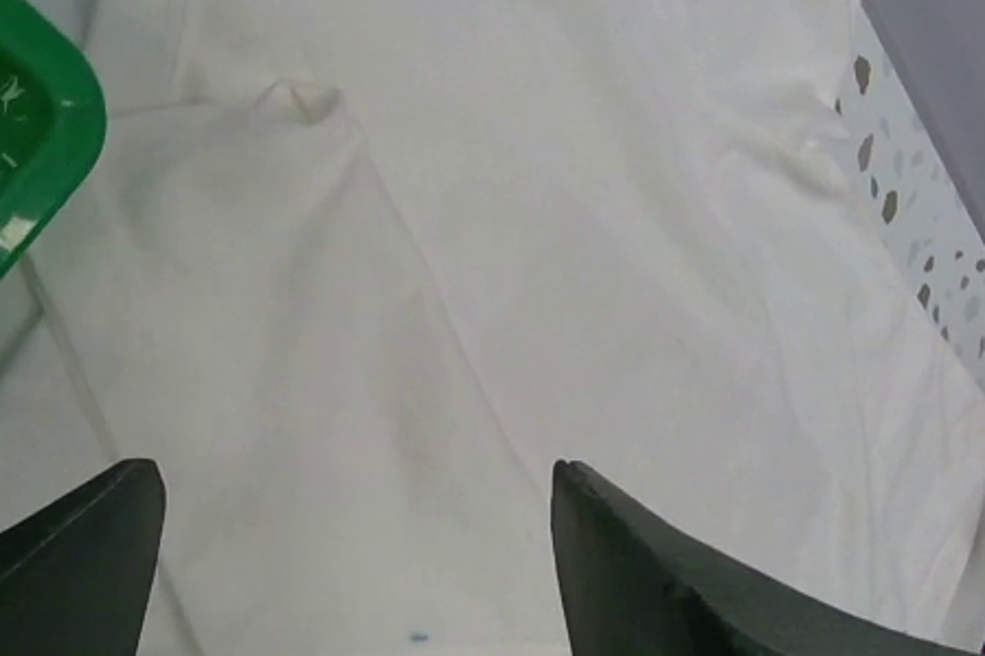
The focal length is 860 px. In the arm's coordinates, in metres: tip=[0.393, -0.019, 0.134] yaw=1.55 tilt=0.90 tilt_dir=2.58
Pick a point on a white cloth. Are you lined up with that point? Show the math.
White cloth: at (466, 198)
Spot straight below the gripper: (140, 384)
Offset right in the picture ≈ 0.118 m
Offset up in the picture ≈ 0.058 m
Picture right, in the arm's axes = (cos(yaw), sin(yaw)) = (cos(1.55), sin(1.55)) = (0.021, 1.000)
Picture up, in the arm's axes = (-sin(yaw), cos(yaw)) = (-1.000, 0.021)
Move = offset right × picture right + offset up × picture up = 0.118 × (0.021, 1.000) + 0.058 × (-1.000, 0.021) = (-0.056, 0.119) m
Goal = tip + move = (0.393, -0.019) + (-0.056, 0.119) = (0.337, 0.100) m
Distance to move = √((-0.056)² + 0.119²) = 0.132 m
Lined up (within 0.02 m)? 0.132 ≥ 0.02, so no
